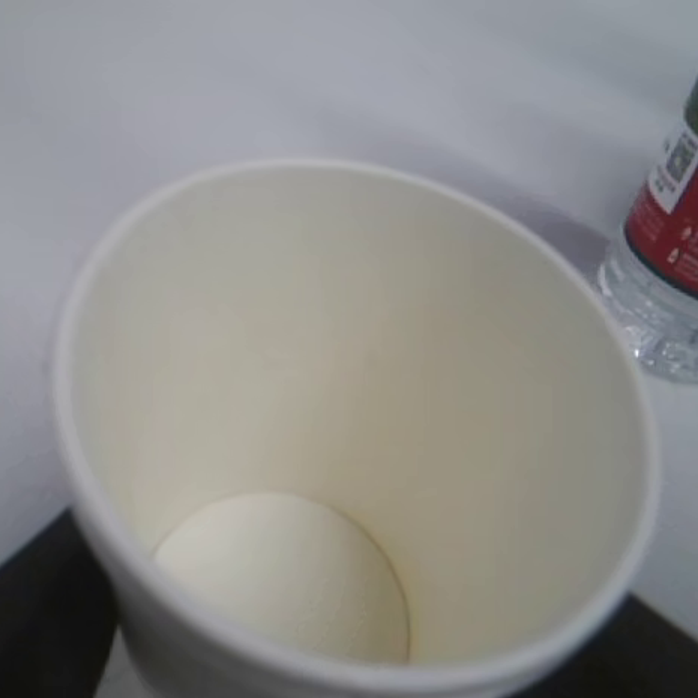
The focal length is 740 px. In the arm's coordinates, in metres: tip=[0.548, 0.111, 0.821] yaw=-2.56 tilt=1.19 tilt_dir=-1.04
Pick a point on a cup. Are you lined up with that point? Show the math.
Cup: pixel (353, 452)
Spot straight below the gripper: (279, 631)
Error right in the picture ≈ 0.011 m
Error up in the picture ≈ 0.026 m
Picture right, in the arm's axes = (cos(yaw), sin(yaw)) = (cos(-2.56), sin(-2.56)) = (-0.836, -0.549)
Picture up, in the arm's axes = (-sin(yaw), cos(yaw)) = (0.549, -0.836)
Move = error right * picture right + error up * picture up = 0.011 * (-0.836, -0.549) + 0.026 * (0.549, -0.836) = (0.005, -0.028) m
Target = tip + move = (0.548, 0.111) + (0.005, -0.028) = (0.553, 0.083) m
Length of the move = sqrt(0.005^2 + (-0.028)^2) = 0.028 m
Lined up (within 0.02 m)? 0.028 >= 0.02, so no
